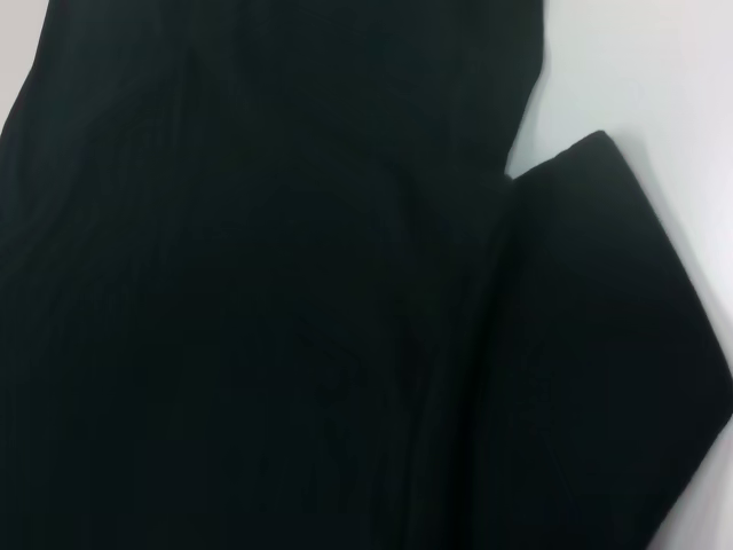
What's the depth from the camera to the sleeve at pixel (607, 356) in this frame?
Roughly 218 millimetres.
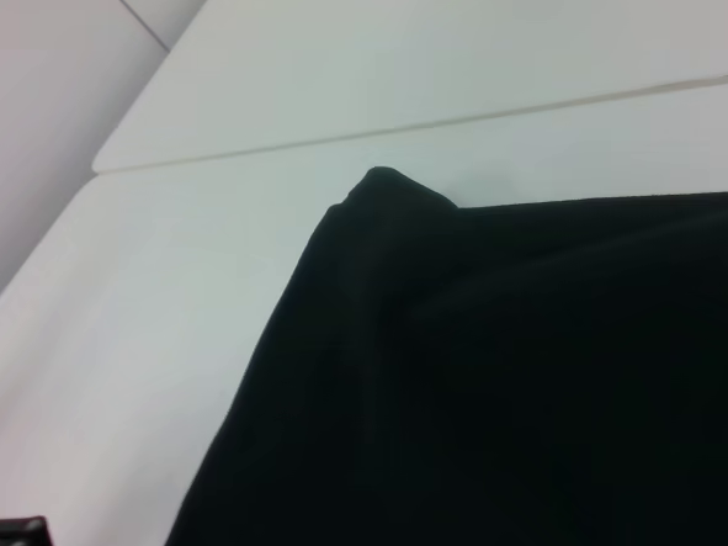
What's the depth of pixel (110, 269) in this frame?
Roughly 558 millimetres.
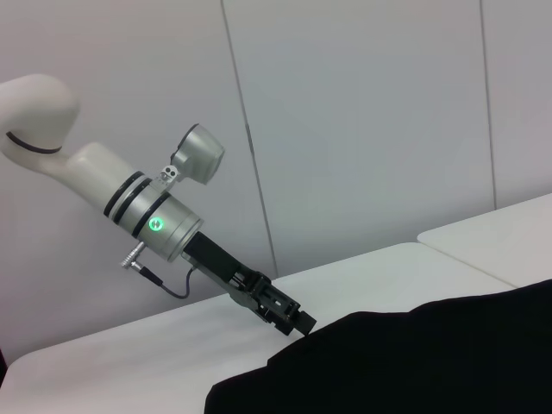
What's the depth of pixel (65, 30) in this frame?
Roughly 679 millimetres.
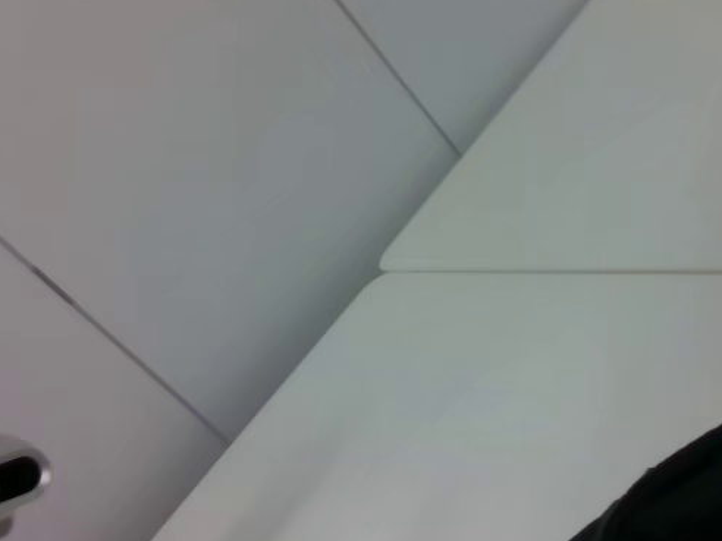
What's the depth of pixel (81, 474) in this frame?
Roughly 815 millimetres.
